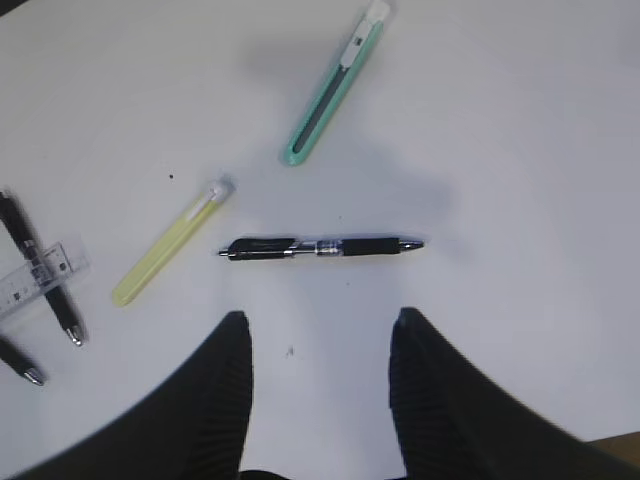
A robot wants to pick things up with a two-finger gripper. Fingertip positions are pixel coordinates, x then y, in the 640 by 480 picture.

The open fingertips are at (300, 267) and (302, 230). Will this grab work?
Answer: Yes

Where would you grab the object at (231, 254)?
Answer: [[308, 277], [315, 223]]

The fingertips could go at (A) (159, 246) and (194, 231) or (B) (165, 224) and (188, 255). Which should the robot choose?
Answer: B

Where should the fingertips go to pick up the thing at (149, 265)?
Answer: [[158, 225], [187, 261]]

